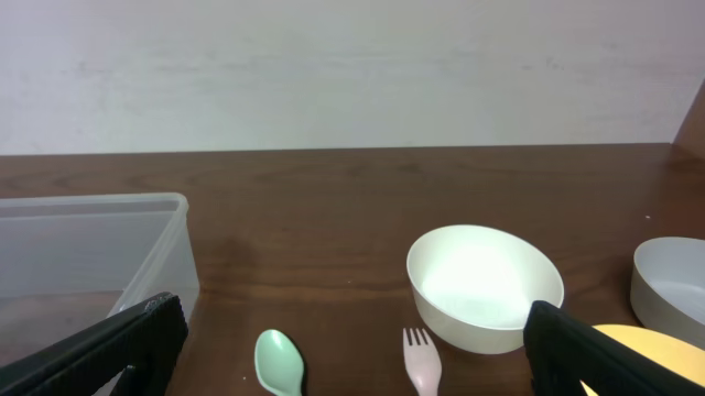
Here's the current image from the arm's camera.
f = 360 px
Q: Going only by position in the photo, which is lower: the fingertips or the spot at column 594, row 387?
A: the spot at column 594, row 387
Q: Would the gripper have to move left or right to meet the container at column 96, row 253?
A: left
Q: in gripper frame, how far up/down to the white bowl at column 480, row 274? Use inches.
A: 5.3 inches down
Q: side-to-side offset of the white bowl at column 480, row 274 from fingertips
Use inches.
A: 4.8 inches to the right
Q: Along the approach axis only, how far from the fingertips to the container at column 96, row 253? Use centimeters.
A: around 19.1 centimeters
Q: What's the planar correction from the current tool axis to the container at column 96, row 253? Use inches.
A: 8.9 inches to the left, 4.1 inches down
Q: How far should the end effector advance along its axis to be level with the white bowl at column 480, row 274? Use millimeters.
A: around 204 millimeters
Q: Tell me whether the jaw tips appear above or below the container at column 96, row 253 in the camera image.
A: below
